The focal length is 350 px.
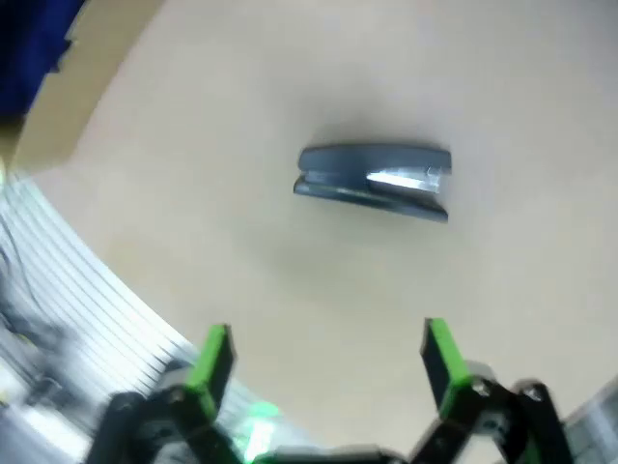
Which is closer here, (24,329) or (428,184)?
(428,184)

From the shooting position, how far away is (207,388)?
0.100 meters

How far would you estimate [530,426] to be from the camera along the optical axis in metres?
0.072

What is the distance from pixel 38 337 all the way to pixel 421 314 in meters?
0.711

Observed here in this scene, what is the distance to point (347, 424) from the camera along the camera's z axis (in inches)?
14.83

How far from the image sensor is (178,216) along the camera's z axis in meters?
0.296

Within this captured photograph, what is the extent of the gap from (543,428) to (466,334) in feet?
0.886

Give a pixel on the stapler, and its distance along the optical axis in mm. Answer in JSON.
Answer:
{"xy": [373, 183], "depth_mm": 252}

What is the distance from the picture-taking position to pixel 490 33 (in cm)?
21.7

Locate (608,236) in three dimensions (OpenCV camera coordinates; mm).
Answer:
(309, -2, 266)

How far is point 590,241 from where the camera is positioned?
27.1cm

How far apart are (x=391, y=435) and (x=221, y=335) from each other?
0.355 meters

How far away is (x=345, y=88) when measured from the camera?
0.810 ft

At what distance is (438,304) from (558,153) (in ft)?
0.585

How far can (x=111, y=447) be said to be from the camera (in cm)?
7.0

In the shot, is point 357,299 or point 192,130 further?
point 357,299

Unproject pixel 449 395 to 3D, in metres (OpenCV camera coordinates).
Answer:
(0.044, 0.049, 0.096)

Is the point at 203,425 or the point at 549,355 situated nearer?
the point at 203,425
